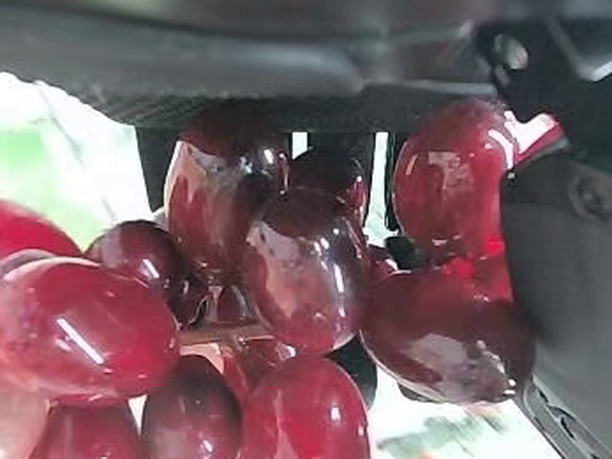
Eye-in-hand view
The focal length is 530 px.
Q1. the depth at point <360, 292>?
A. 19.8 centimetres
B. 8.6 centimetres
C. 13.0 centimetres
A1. B

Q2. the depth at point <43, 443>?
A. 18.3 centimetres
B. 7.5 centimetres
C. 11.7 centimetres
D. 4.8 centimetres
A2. B

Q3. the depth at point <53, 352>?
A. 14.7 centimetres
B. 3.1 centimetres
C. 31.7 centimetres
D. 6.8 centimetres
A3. D

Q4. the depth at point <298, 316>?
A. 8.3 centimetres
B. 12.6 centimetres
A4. A

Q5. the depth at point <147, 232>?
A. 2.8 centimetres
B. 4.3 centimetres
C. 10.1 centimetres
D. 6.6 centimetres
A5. C

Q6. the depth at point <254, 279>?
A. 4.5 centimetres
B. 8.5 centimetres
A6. B

